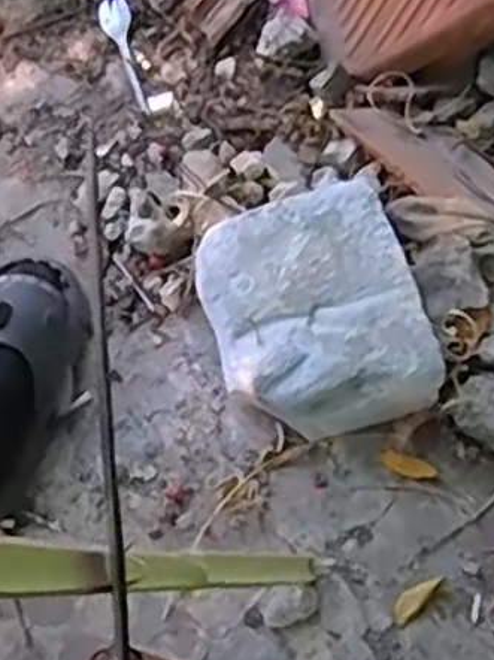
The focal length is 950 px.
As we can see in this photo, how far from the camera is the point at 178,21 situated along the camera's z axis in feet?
3.739

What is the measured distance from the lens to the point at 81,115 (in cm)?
111.4

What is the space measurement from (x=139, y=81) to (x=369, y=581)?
2.045 ft

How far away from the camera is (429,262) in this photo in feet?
3.197

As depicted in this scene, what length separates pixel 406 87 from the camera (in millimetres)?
1078

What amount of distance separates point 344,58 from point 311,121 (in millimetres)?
108

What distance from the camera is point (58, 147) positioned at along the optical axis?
1098 millimetres

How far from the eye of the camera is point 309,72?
1090mm

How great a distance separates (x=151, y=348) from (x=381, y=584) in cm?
33.6

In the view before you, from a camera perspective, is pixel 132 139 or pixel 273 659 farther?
pixel 132 139

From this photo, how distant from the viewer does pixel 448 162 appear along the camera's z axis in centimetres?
103.2

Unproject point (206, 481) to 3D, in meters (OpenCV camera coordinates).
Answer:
(-0.040, 0.151, 0.951)

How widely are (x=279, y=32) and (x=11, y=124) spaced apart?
33.3cm

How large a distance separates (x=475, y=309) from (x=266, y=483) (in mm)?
273

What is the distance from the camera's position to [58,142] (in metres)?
1.099

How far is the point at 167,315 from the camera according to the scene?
1020 millimetres

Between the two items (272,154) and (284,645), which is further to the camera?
(272,154)

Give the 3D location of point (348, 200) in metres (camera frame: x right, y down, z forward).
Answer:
(0.102, -0.130, 0.957)

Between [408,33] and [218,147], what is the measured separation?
24.1 cm

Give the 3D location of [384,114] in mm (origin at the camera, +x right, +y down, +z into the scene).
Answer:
(155, -243, 1075)
